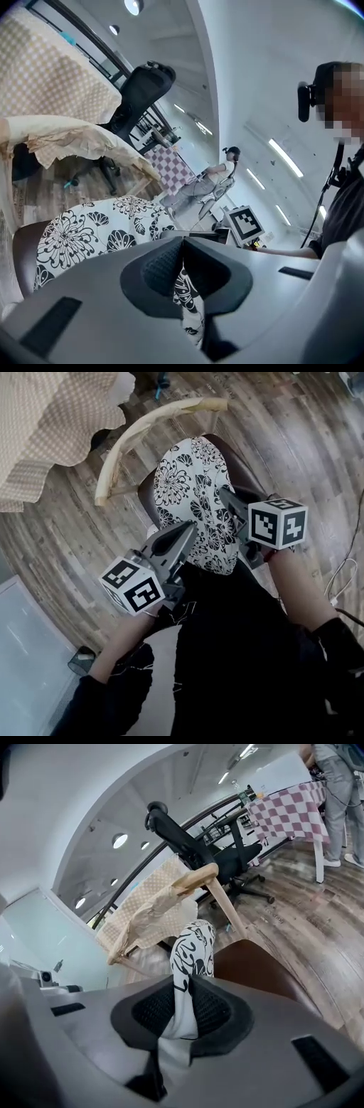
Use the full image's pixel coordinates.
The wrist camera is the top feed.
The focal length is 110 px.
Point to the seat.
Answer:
(24, 249)

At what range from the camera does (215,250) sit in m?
0.074

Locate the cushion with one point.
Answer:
(87, 231)

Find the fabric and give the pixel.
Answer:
[186,299]

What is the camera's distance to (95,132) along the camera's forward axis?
0.157m

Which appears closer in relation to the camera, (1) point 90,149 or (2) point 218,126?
(1) point 90,149

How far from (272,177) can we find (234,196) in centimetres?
200.4

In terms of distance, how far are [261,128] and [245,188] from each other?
2859mm

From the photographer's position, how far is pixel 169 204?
67.11 inches

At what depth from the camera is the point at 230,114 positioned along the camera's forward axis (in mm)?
2553

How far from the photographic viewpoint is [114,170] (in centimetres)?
127.8

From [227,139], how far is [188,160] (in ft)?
10.148

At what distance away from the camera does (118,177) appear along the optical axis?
1274 millimetres

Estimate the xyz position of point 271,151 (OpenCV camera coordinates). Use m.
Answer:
(3.246, -1.119, 3.191)

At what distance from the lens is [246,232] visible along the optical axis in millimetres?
161

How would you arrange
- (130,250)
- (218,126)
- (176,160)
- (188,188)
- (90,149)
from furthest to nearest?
1. (218,126)
2. (188,188)
3. (176,160)
4. (90,149)
5. (130,250)

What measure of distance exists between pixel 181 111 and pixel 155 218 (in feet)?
23.700

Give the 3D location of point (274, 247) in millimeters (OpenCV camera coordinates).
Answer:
(4742, 3300, 3927)

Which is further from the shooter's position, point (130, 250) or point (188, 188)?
point (188, 188)

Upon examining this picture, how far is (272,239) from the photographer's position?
4.079m
